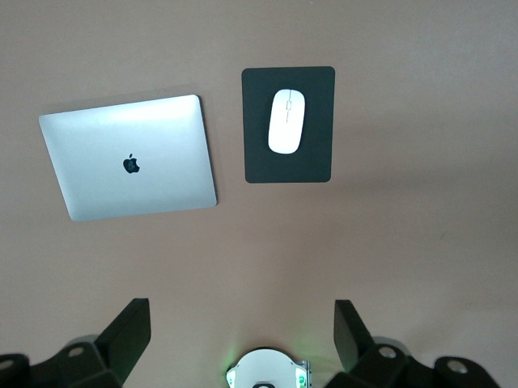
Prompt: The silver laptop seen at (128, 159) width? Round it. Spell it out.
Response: twenty-one centimetres

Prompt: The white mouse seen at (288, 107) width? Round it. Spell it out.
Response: six centimetres

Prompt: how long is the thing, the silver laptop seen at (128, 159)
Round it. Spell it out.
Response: thirty-one centimetres

